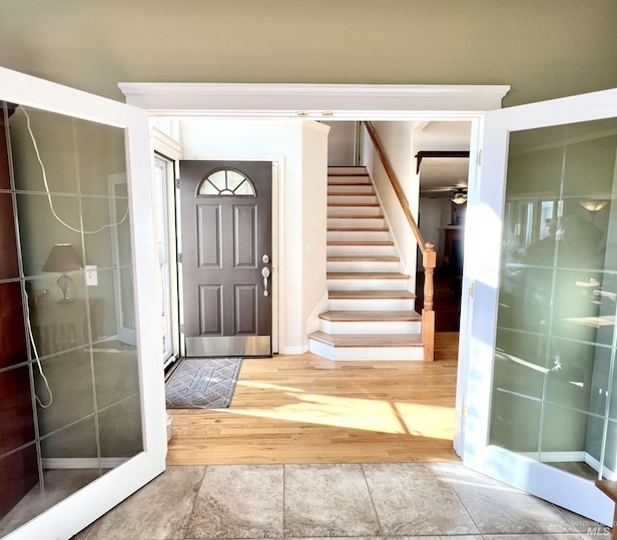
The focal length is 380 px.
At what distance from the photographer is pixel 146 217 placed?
1954 mm

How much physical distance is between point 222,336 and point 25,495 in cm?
225

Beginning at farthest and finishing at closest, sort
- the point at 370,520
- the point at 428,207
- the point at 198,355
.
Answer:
the point at 428,207, the point at 198,355, the point at 370,520

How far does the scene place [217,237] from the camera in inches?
149

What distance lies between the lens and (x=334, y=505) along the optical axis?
1.90m

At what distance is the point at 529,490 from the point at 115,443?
2203 millimetres

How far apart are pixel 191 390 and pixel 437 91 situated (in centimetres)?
284

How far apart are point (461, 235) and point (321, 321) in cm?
750

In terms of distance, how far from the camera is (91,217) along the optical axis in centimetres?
189

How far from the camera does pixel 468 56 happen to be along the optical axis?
1963 mm

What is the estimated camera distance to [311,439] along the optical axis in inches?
98.2

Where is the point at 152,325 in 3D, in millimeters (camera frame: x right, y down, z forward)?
(-837, 296, 2018)

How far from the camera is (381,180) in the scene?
566 centimetres

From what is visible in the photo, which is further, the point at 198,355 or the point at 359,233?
the point at 359,233

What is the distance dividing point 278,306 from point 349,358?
0.91 m

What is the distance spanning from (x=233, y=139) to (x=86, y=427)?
9.23 ft

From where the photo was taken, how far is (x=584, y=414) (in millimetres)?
1960

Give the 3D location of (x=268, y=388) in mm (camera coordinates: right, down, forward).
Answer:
(-341, 1019, 3242)

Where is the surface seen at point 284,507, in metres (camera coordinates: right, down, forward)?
(-0.12, 1.19, 1.89)

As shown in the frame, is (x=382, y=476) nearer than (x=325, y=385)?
Yes

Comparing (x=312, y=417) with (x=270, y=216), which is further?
(x=270, y=216)

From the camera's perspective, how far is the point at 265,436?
8.28 feet

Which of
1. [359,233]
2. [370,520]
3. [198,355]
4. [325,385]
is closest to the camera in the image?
[370,520]
